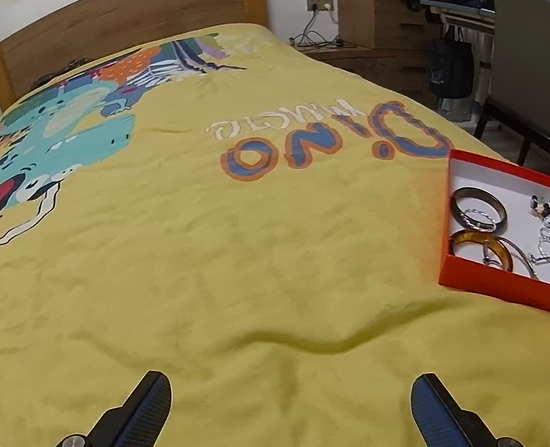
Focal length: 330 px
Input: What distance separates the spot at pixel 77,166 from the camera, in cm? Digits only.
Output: 55.4
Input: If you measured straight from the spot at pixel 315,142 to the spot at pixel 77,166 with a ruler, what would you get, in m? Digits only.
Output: 0.439
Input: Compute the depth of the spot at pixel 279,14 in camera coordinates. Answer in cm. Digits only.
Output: 166.0
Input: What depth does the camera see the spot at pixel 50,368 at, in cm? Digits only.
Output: 23.7
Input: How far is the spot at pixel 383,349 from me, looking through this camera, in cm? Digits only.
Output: 23.0
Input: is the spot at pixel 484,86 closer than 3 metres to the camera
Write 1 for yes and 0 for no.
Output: 1
